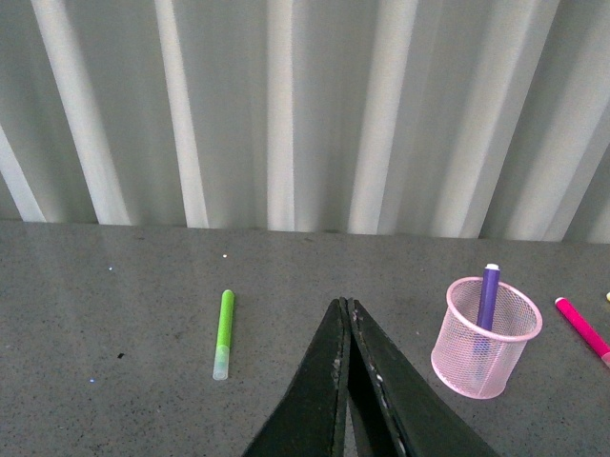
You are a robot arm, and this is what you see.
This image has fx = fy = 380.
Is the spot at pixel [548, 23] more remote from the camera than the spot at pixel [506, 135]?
no

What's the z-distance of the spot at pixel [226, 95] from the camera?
0.580 m

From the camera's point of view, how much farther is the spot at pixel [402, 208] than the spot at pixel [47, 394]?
0.306 m

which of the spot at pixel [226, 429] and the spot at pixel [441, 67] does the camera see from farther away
the spot at pixel [441, 67]

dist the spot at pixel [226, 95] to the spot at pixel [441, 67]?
0.326 m

